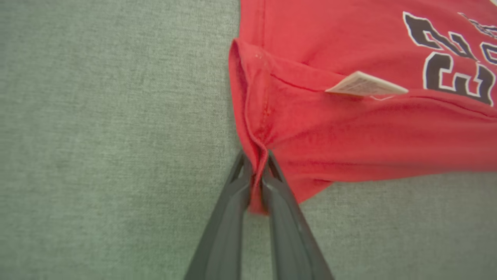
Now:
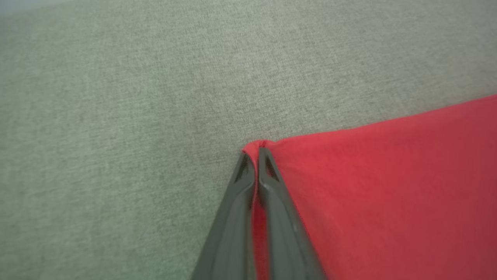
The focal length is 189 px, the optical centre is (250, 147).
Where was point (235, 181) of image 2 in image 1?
on the gripper
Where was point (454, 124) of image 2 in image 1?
out of view
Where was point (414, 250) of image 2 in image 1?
out of view
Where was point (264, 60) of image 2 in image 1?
out of view
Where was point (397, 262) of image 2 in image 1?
out of view
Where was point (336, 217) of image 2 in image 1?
out of view
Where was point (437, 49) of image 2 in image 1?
out of view
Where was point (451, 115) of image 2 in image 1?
out of view
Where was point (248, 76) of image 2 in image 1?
out of view
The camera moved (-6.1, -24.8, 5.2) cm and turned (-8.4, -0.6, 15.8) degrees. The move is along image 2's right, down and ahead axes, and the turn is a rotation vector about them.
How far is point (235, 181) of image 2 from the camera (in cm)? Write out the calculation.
In image 1: it moves with the camera, so can't triangulate
Depth ≈ 7.9 cm
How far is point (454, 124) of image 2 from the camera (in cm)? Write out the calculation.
In image 1: out of view, so can't triangulate
Depth ≈ 10.7 cm
